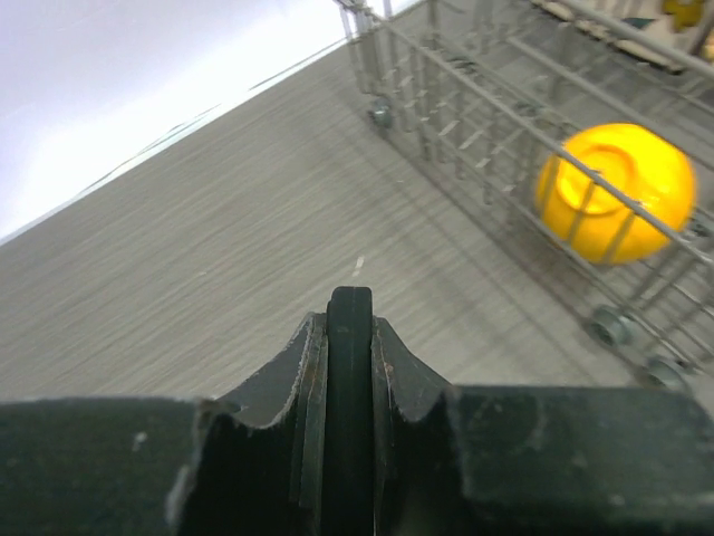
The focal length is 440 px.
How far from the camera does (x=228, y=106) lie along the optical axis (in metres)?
0.622

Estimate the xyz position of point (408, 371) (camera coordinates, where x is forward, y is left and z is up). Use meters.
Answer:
(0.094, -0.011, -0.022)

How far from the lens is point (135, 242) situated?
531 mm

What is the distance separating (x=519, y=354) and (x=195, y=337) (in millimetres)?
312

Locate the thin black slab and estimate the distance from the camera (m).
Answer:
[348,381], 0.117 m

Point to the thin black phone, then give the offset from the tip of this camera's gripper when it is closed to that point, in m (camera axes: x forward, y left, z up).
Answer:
(351,307), offset (-0.018, -0.002, 0.007)

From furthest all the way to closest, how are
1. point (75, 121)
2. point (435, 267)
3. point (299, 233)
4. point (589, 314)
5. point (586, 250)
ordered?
point (75, 121), point (299, 233), point (435, 267), point (589, 314), point (586, 250)

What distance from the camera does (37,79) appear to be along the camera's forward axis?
50.8cm

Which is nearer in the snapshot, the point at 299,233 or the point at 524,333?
the point at 524,333

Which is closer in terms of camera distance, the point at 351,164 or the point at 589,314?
the point at 589,314

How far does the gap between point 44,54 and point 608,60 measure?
2.068 feet

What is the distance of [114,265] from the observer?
0.520 m

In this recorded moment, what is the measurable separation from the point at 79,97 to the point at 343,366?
0.597 m

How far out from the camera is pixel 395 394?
0.080 meters

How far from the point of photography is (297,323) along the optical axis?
0.430m

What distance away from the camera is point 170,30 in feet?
1.777

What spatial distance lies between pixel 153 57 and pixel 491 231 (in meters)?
0.473

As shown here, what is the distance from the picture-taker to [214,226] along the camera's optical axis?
1.692 ft

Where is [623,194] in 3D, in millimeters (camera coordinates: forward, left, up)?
(245, -150, 43)
